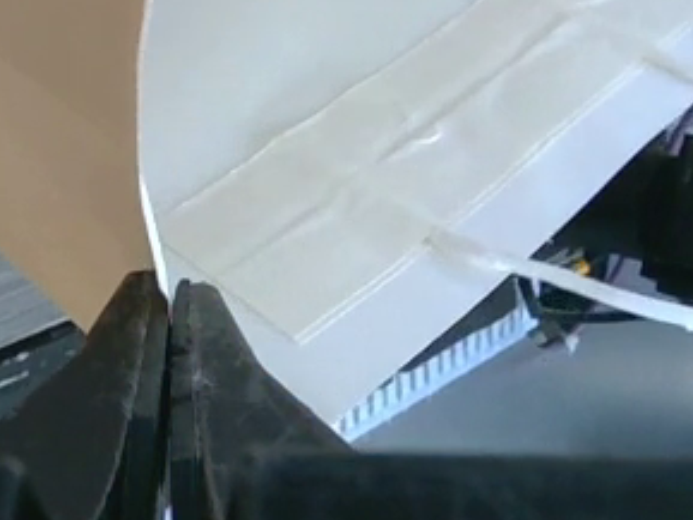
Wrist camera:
Q1. How long would a straight line from the spot at (221, 164) to the spot at (624, 408) be? (in mm) Digits only.
A1. 605

Q2. How long would a straight line from the spot at (617, 132) to the spot at (305, 434) be? (in mm) Digits only.
A2. 171

Q3. How long would a straight line from the spot at (576, 113) to the spot at (5, 394) be? (in mm) Digits only.
A3. 271

Q4. Give the depth of the spot at (624, 408) relative to the camera. (in mm) Digits only.
A4. 773

Q5. Estimate how far from the lens the spot at (5, 394) is. (in mm) Digits only.
A5. 414

Q6. Which is closer to where the photo was taken from, the spot at (221, 164) or the spot at (305, 434)?
A6. spot at (305, 434)

